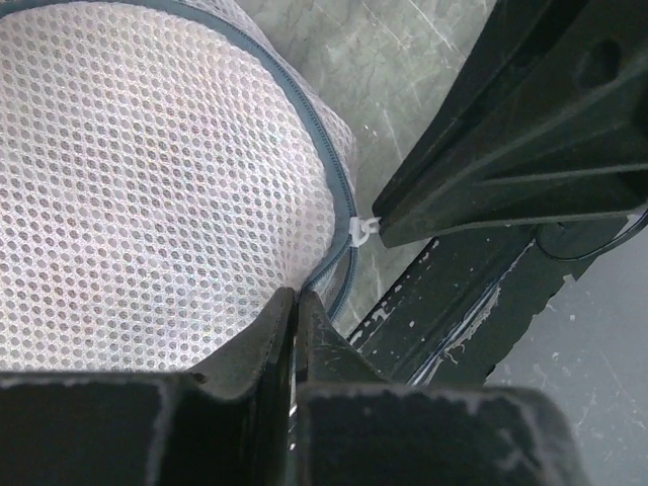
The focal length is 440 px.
From the viewpoint of this photo, the spot at pixel (31, 135) is 5.7 inches away.
Measured from the camera, the spot at pixel (107, 360) is 6.1 inches away.
Between the spot at pixel (492, 62) and the spot at pixel (0, 204), the one more in the foreground is the spot at pixel (492, 62).
The picture puts the spot at pixel (85, 43) at a depth of 5.6 inches.
In camera coordinates, the spot at pixel (246, 117) has a depth of 6.0 inches.
The spot at pixel (80, 48) appears at a camera distance of 5.7 inches.
The spot at pixel (246, 117) and the spot at pixel (31, 135) are 2.8 inches apart.
